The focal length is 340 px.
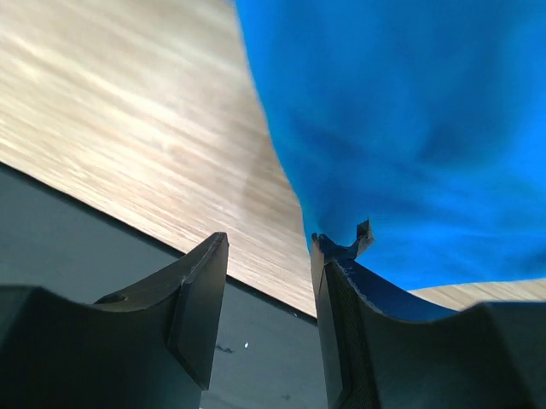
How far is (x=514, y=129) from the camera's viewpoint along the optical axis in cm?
13.1

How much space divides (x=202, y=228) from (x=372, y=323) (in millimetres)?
136

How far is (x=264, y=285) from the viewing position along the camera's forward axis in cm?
19.3

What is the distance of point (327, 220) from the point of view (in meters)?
0.157

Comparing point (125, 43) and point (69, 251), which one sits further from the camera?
point (69, 251)

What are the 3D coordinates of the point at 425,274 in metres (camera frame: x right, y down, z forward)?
(0.075, 0.035, 0.165)

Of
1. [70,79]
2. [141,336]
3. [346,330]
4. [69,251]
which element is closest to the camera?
[141,336]

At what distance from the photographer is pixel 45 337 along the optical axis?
3.8 cm

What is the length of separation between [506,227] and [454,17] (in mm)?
91

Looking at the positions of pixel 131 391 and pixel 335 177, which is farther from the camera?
pixel 335 177

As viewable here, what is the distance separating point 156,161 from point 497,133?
0.517 ft

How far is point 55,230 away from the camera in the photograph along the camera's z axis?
0.198 metres

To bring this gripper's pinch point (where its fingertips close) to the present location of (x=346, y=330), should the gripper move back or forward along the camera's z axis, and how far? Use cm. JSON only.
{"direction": "back", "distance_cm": 6.4}

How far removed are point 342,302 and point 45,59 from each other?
0.181 metres

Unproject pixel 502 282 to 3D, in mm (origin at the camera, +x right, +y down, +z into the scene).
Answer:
(118, 40, 170)

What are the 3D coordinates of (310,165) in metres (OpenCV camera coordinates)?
(0.016, -0.017, 0.148)

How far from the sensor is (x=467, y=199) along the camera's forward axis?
14.4cm

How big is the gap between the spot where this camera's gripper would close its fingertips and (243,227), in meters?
0.036

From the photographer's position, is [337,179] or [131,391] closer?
[131,391]

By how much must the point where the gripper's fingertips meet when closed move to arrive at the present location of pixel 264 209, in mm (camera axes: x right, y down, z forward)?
(-2, -15, 27)

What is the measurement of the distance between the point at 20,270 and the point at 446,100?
10.21 inches

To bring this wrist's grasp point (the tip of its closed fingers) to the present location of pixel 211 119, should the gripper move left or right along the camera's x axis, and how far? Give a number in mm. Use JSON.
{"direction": "left", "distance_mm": 28}

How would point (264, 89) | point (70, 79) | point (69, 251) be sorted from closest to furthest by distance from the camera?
point (264, 89)
point (70, 79)
point (69, 251)

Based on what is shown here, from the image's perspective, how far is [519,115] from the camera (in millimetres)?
130

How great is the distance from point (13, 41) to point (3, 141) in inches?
2.17

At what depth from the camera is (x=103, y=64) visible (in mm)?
161

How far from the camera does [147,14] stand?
0.150 m
